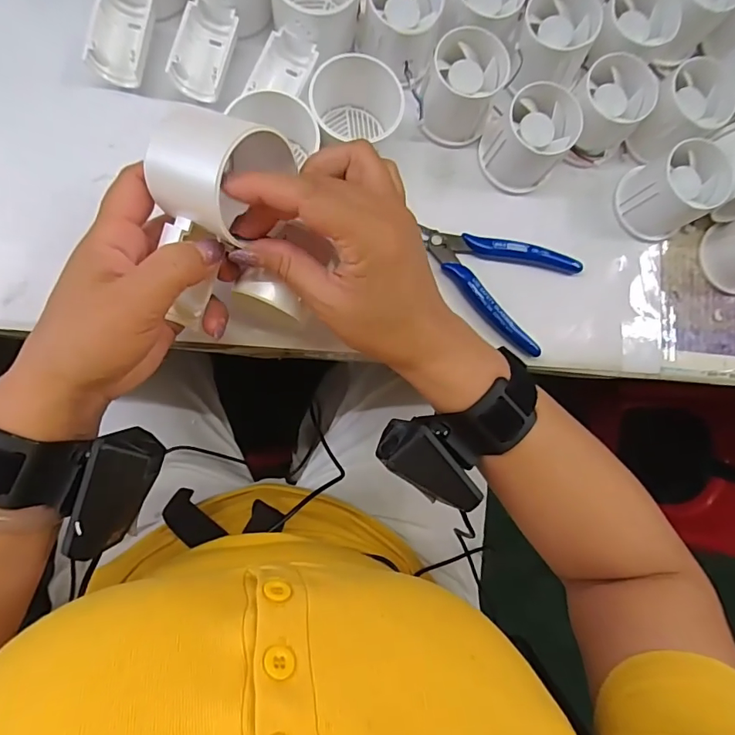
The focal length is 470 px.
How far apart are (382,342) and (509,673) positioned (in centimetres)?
16.3

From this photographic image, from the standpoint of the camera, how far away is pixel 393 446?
26.6 centimetres

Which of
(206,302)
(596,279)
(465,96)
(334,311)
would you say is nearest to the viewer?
(334,311)

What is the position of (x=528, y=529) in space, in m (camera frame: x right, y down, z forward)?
(0.106, 0.106, 0.307)

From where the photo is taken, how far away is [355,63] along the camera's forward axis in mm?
300

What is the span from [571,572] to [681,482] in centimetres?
67.3

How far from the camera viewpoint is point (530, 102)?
0.322m

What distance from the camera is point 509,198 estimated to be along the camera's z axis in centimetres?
35.1

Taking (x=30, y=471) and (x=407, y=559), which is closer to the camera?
(x=30, y=471)

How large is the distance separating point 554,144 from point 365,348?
205 millimetres

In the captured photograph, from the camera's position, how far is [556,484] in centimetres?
28.6

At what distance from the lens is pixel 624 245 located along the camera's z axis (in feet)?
1.182

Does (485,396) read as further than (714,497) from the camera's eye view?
No

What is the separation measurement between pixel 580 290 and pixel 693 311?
0.097 metres

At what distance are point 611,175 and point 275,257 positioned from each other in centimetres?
27.8

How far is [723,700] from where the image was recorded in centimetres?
20.4

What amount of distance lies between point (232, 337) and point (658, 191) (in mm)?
311

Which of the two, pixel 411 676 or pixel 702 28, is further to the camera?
pixel 702 28

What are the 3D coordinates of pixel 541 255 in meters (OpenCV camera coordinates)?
(0.127, -0.082, 0.340)

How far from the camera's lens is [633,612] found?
0.271 meters

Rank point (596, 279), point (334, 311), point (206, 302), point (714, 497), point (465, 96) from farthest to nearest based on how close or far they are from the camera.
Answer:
1. point (714, 497)
2. point (596, 279)
3. point (465, 96)
4. point (206, 302)
5. point (334, 311)

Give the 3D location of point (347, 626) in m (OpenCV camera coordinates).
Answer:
(-0.009, 0.114, 0.205)

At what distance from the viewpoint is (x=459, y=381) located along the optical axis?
25.9 centimetres
